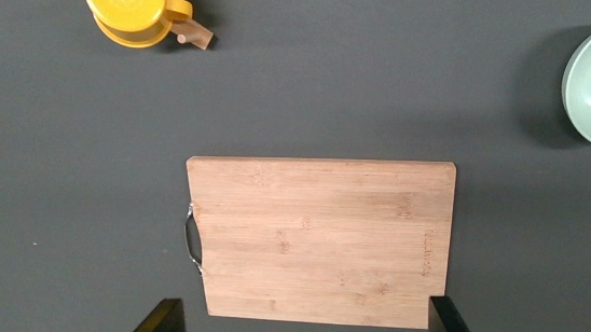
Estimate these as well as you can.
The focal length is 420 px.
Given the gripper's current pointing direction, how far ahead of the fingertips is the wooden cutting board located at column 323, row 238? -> Approximately 37.0 centimetres.
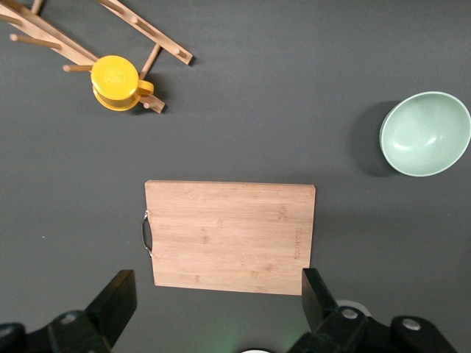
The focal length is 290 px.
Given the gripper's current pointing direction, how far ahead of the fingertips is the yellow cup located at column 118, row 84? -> Approximately 27.7 centimetres.
